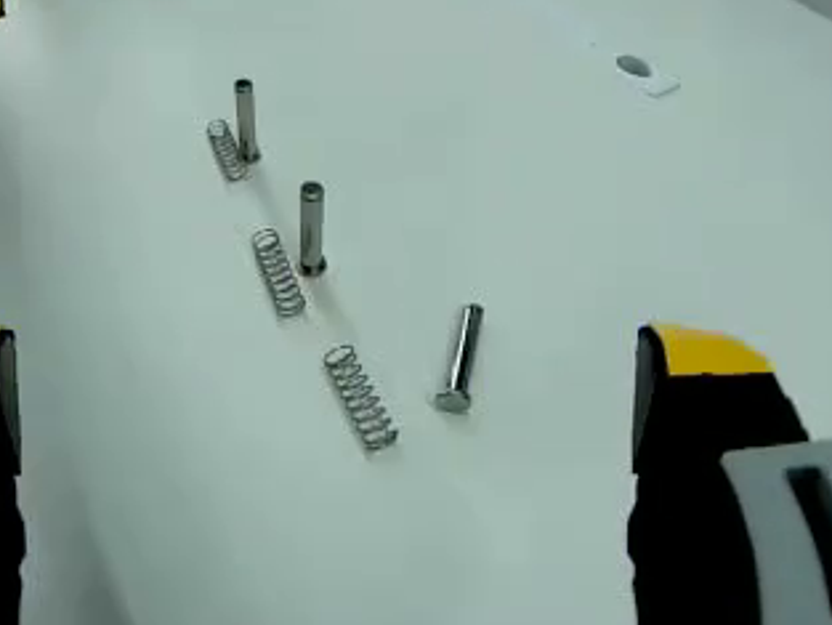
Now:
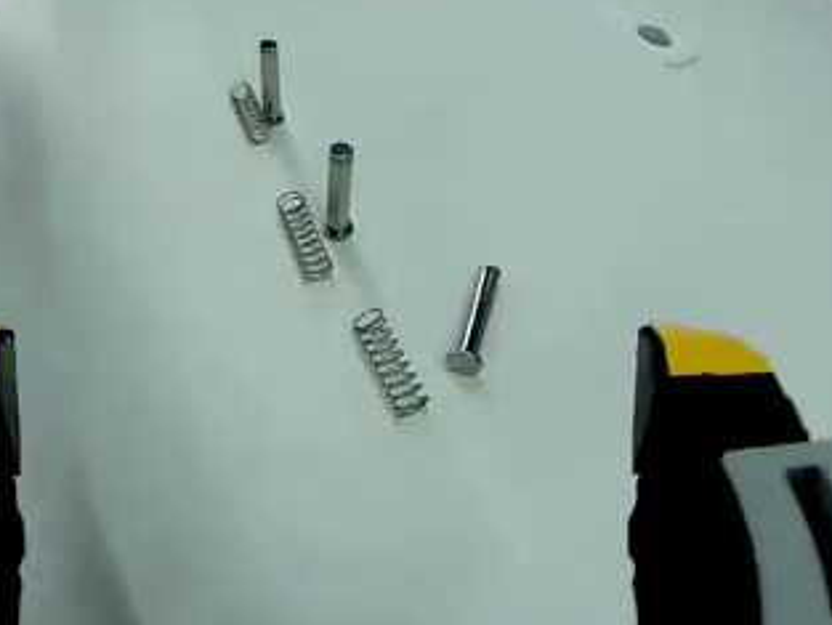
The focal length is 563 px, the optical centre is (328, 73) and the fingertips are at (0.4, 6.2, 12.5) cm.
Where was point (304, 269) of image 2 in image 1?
[278, 306]
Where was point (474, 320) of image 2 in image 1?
[461, 360]
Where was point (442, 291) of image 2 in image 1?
[426, 332]
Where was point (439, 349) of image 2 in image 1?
[427, 388]
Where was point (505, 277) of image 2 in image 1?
[487, 315]
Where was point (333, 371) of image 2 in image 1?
[308, 403]
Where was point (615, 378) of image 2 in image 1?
[601, 409]
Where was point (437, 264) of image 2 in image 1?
[414, 300]
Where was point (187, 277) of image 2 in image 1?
[164, 312]
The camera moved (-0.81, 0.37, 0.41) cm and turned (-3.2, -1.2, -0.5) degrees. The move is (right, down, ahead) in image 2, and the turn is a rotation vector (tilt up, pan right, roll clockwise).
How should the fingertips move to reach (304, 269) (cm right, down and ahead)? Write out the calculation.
In image 1: (278, 306)
Lens distortion: too large to triangulate
Depth ≈ 27.1 cm
Right of the camera ≈ -1.2 cm
Down from the camera ≈ 9.9 cm
From the fingertips = (right, down, depth) − fingertips = (-1.2, 9.9, 27.1) − (0.4, 6.2, 12.5) = (-1.6, 3.7, 14.6) cm
Between the fingers? no
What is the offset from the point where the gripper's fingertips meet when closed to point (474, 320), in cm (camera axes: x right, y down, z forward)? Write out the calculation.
In image 1: (461, 360)
Lens distortion: too large to triangulate
Depth ≈ 24.0 cm
Right of the camera ≈ 6.9 cm
Down from the camera ≈ 11.6 cm
From the fingertips = (right, down, depth) − fingertips = (6.9, 11.6, 24.0) − (0.4, 6.2, 12.5) = (6.5, 5.4, 11.5) cm
Between the fingers? no
